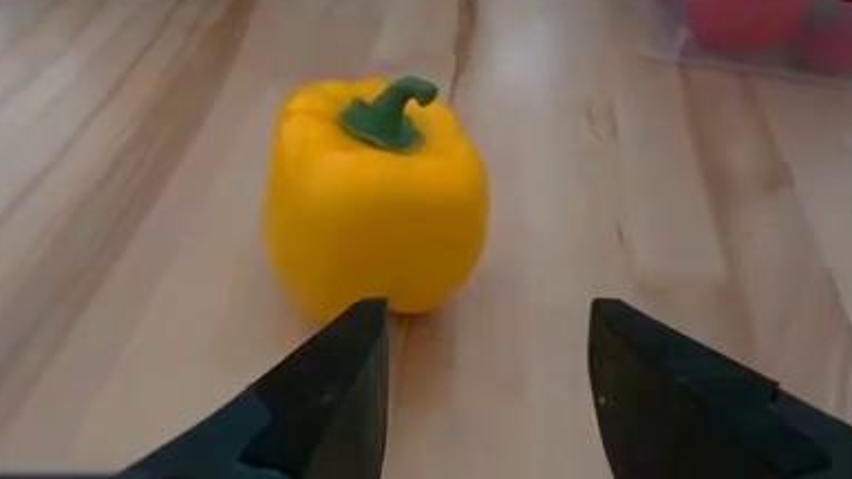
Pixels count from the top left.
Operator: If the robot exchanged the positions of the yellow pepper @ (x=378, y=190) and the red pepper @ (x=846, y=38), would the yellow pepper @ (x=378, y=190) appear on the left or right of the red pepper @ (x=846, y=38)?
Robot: right
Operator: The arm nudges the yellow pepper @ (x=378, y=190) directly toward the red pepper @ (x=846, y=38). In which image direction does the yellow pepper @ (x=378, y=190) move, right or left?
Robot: right
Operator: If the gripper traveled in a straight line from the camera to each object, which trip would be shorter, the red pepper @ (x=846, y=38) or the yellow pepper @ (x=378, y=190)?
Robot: the yellow pepper
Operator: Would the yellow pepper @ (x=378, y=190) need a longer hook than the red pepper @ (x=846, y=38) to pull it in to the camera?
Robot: no
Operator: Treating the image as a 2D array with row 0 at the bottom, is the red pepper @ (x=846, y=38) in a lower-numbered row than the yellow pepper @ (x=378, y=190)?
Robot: no
